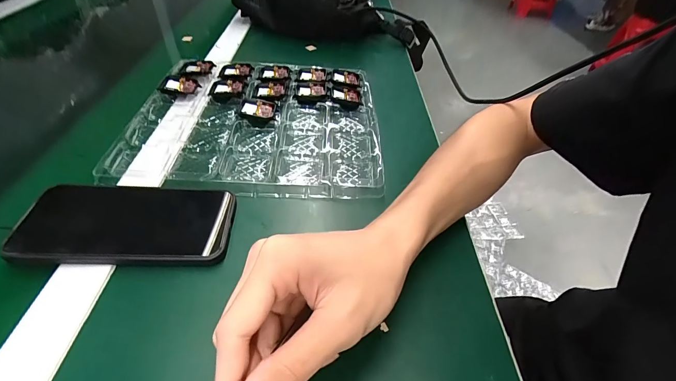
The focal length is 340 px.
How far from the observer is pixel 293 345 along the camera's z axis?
0.580 feet

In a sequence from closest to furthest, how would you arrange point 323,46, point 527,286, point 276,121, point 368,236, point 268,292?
point 268,292
point 368,236
point 276,121
point 323,46
point 527,286

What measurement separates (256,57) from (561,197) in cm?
126.4

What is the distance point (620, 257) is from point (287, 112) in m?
1.361

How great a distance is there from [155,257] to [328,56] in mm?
508

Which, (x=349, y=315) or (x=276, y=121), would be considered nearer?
(x=349, y=315)

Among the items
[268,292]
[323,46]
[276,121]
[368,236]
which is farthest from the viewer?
[323,46]

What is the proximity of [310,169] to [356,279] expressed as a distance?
18.8cm

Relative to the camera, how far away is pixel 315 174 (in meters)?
0.355

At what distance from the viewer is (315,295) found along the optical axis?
0.193 m

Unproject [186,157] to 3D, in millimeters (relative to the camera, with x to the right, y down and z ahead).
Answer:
(-161, -35, 358)

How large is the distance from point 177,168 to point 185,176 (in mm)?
23

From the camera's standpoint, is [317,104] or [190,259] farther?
[317,104]

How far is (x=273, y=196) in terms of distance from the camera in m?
0.330

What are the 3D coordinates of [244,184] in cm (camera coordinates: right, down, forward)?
(-9.2, -0.6, 33.1)

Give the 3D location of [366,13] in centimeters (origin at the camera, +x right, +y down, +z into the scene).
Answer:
(4.8, -30.2, 57.4)

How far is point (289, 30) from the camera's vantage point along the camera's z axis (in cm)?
61.9

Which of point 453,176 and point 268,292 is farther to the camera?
point 453,176

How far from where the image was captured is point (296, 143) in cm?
39.0

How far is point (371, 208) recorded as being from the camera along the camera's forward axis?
33.3 cm

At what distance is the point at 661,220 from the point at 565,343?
16.6cm

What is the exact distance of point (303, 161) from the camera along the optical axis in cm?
36.8

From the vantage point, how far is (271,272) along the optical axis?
17.7 centimetres
